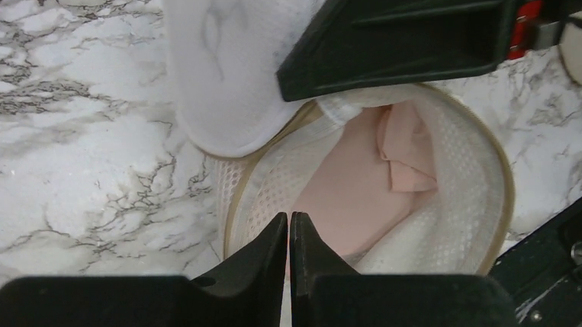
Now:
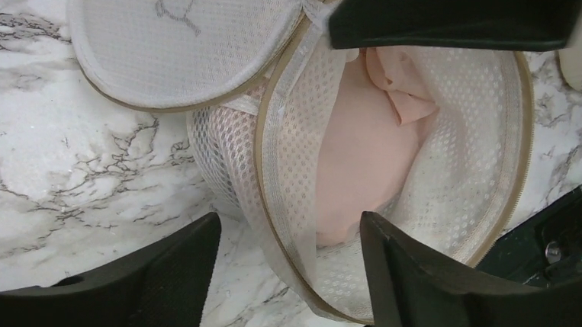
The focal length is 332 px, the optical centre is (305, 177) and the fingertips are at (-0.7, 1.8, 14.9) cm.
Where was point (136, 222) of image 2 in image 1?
[162, 250]
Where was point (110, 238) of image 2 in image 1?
[140, 266]
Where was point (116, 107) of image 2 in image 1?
[138, 150]
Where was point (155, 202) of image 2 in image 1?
[178, 231]
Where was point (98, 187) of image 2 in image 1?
[127, 222]
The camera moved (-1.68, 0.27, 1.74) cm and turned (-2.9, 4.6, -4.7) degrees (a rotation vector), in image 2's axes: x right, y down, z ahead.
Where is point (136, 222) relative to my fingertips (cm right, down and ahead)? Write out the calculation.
Same point in image 1: (162, 250)
Lens distortion: small, but the point shifts too little to triangulate reliably
Depth ≈ 22.5 cm
Right of the camera ≈ -11.6 cm
Down from the camera ≈ 3.1 cm
From the fingertips = (right, down, depth) - fingertips = (-11.6, 3.1, 22.5) - (-0.7, 1.8, 14.9) = (-10.9, 1.3, 7.6) cm
Is that point where the fingertips would close? no
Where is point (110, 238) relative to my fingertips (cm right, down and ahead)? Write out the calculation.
Same point in image 1: (140, 266)
Lens distortion: small
With the camera's turn undone = (140, 266) rotated by (2.9, -4.6, 4.7) degrees = (101, 237)
Parallax in x = 101 - 110 = -9 px, too small to triangulate
Depth ≈ 21.9 cm
Right of the camera ≈ -13.0 cm
Down from the camera ≈ 4.1 cm
From the fingertips = (right, down, depth) - fingertips = (-13.0, 4.1, 21.9) - (-0.7, 1.8, 14.9) = (-12.3, 2.3, 7.0) cm
Is that point where the fingertips would close? no
